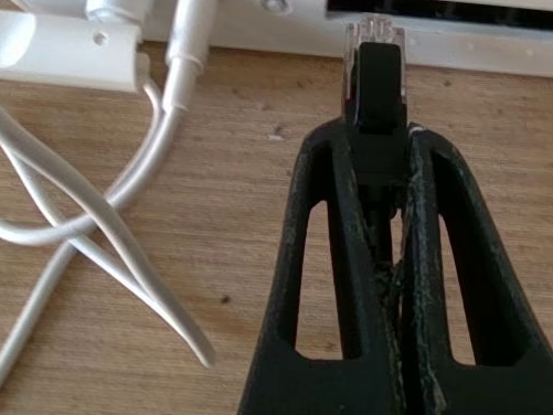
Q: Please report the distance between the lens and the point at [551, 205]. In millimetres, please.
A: 157 mm.
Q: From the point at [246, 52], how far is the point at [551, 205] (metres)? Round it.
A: 0.08 m.
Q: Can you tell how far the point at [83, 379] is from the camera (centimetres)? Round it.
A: 14 cm.
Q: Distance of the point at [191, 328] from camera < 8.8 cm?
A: No.
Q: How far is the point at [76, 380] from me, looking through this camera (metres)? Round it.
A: 0.14 m.
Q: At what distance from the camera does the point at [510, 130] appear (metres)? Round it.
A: 0.16 m.
